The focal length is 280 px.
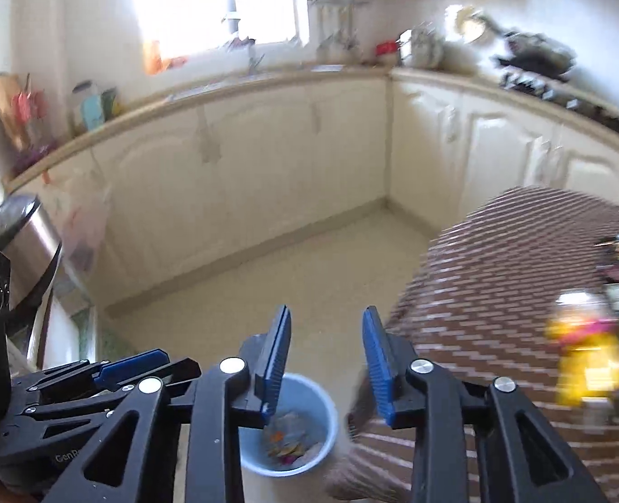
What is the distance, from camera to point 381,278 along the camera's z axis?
115.8 cm

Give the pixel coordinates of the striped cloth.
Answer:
(507,289)

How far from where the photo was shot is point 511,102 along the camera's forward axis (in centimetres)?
64.8

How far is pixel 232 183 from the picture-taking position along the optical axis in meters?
1.057

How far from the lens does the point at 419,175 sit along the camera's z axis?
1217 millimetres

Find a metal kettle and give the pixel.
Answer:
(27,239)

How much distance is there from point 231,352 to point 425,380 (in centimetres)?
98.3

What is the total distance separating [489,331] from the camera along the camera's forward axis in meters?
0.145

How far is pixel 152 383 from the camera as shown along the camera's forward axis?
6.7 cm

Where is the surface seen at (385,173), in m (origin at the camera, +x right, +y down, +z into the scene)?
(0.406, -0.417, 1.424)

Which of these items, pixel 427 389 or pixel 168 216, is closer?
pixel 427 389

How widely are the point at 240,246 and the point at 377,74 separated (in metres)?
1.016

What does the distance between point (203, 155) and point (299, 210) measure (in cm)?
51.9

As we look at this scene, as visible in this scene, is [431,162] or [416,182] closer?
[431,162]

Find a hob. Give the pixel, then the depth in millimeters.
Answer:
[525,85], 708 millimeters

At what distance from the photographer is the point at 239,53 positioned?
1.180 meters

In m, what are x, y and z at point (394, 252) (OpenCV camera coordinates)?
(0.399, 0.006, 1.274)

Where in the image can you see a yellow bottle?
[592,366]

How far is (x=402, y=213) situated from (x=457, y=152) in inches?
20.93

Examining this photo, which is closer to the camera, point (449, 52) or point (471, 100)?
point (471, 100)

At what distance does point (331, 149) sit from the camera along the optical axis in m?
1.188
